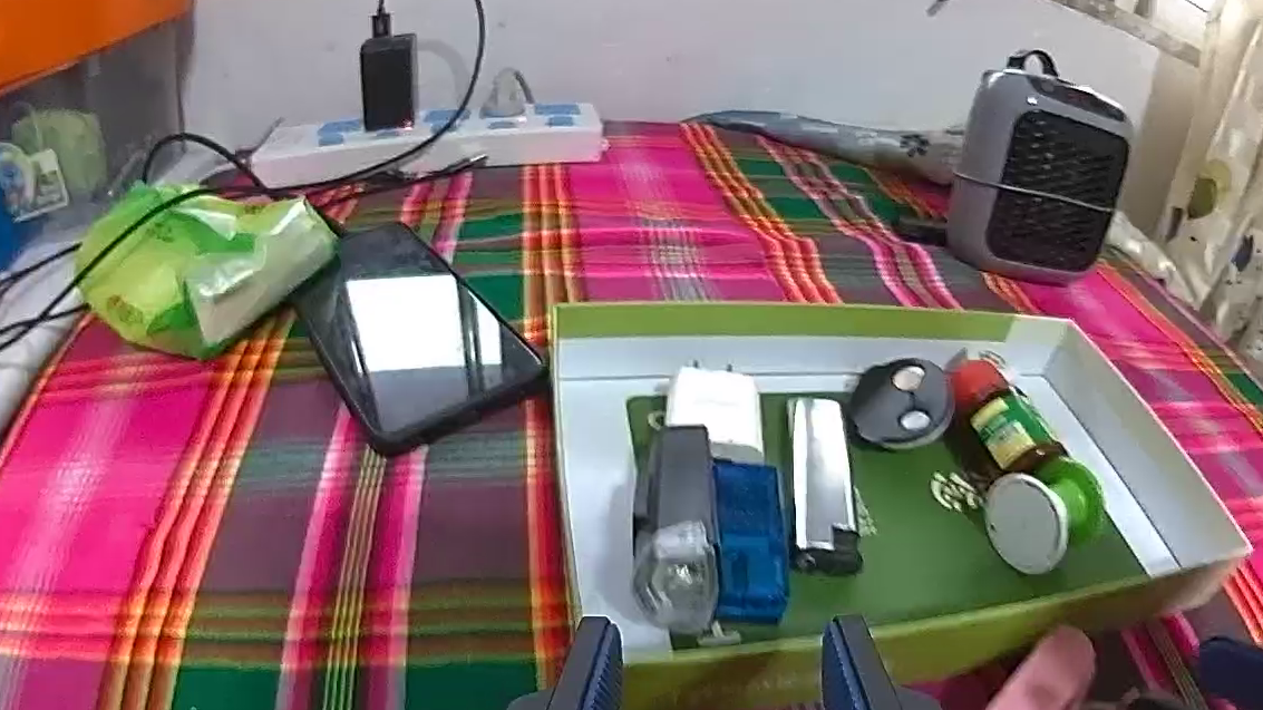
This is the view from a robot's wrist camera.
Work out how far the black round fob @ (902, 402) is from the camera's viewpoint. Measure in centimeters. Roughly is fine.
I'd say 25 centimeters.
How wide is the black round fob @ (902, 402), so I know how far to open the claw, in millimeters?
42 millimeters or so.
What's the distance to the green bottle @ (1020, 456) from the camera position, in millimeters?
226 millimeters from the camera.
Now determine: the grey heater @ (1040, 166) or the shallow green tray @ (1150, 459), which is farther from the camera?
Farther: the grey heater
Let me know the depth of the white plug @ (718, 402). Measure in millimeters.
The camera is 231 millimeters from the white plug @ (718, 402).
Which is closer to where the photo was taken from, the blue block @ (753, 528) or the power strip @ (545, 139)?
The closer one is the blue block.
